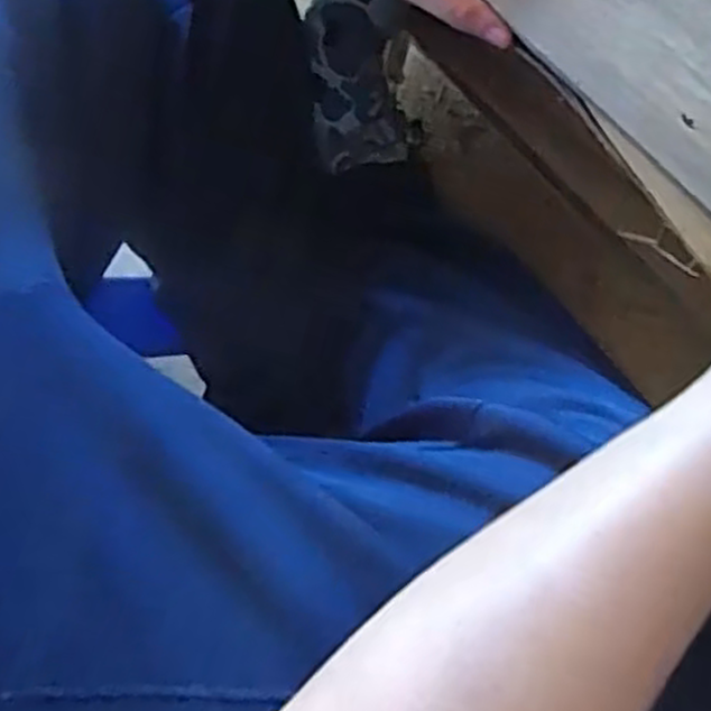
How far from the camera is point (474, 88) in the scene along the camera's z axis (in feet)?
2.132

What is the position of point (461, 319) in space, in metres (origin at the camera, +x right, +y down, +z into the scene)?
(0.062, -0.022, 0.489)

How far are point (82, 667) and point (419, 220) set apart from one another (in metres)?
0.353

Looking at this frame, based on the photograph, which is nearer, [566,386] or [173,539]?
[173,539]

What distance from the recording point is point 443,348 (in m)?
0.489

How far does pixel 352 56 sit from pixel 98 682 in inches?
17.09

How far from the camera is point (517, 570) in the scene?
0.283m

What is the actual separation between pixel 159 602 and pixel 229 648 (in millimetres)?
32

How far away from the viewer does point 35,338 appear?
15.30 inches

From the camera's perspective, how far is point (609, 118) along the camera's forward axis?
0.421m

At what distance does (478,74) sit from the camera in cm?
64.3

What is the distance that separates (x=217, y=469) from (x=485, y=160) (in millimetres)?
447

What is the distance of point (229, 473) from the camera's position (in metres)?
0.368

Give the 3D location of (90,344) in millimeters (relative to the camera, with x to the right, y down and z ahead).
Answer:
(-108, -7, 391)

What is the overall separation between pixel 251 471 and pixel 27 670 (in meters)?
0.099

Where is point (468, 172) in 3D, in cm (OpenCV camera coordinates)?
(9.9, -16.0, 72.9)

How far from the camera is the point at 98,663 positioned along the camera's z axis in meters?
0.349

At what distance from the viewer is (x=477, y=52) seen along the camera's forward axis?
635 mm

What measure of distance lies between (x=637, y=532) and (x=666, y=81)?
24.9 centimetres
